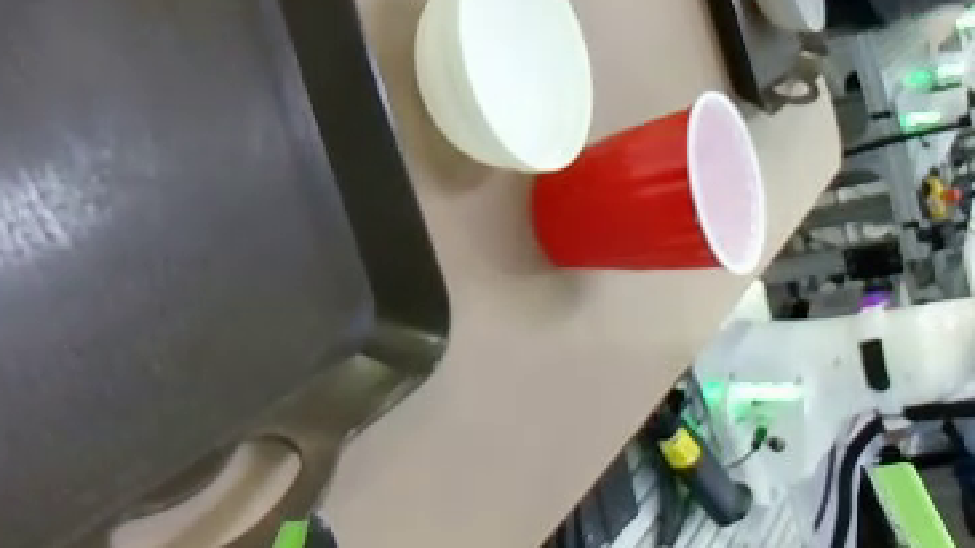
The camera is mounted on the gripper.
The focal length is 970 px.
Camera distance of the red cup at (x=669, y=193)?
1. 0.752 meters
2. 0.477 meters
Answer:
2
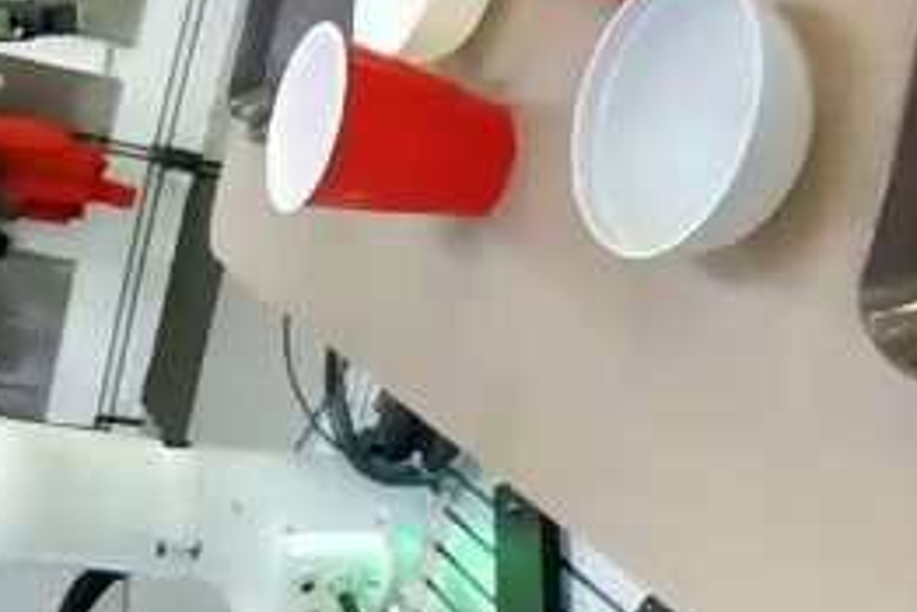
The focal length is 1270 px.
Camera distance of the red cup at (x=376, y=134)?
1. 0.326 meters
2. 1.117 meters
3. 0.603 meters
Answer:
3
